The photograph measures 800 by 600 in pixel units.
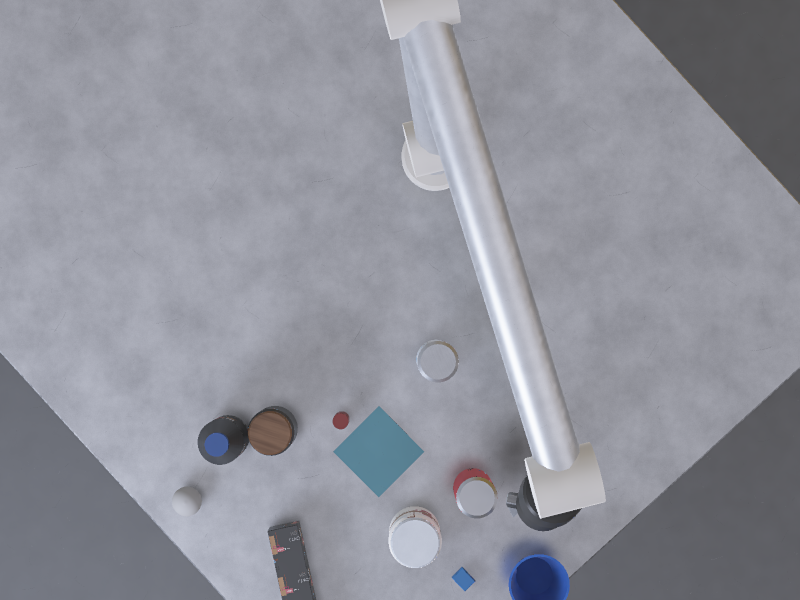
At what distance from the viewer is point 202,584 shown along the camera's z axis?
9.680 ft

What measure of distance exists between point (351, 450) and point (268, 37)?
570 mm

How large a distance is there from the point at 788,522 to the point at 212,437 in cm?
122.6

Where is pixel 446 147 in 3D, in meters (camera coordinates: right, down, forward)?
(0.049, -0.160, 1.788)

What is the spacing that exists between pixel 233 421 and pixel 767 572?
116.2cm

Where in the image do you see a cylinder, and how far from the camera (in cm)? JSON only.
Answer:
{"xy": [341, 420], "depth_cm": 225.7}

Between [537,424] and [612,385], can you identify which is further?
[612,385]

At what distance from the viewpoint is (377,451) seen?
2.301 meters

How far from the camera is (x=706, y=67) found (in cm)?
296.0

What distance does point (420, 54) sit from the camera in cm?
176.1

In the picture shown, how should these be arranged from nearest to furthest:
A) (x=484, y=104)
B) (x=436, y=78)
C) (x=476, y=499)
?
(x=436, y=78), (x=476, y=499), (x=484, y=104)

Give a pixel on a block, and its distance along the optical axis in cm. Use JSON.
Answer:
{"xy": [463, 579], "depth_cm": 228.8}

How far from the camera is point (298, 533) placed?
7.400 ft

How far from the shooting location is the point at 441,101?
69.73 inches

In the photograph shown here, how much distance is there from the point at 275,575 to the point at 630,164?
0.735 metres

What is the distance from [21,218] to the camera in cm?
230.6

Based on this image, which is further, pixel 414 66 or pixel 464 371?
pixel 464 371

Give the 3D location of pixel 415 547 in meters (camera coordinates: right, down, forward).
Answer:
(0.020, 0.317, 2.179)

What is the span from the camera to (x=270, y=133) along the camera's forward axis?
2.308 meters
